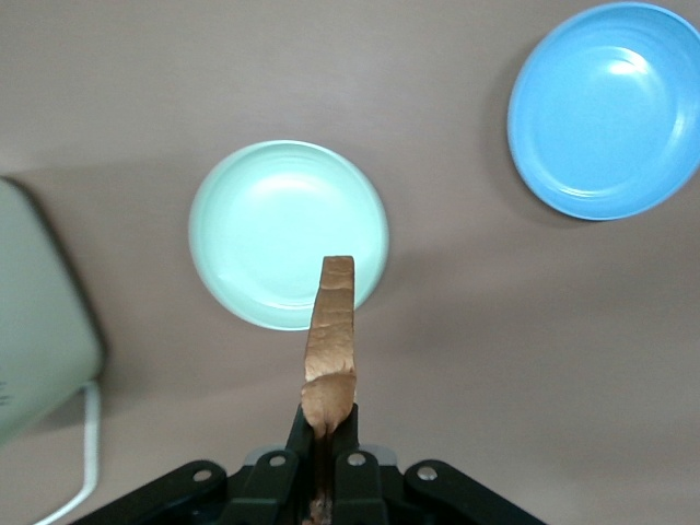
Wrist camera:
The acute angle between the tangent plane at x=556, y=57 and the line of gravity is 67 deg.
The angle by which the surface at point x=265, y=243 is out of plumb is 89 deg.
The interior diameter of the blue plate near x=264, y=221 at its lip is 0.188 meters.
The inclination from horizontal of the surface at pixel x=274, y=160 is 23 deg.
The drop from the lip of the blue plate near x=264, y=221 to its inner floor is 0.016 meters.
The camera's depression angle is 77 deg.
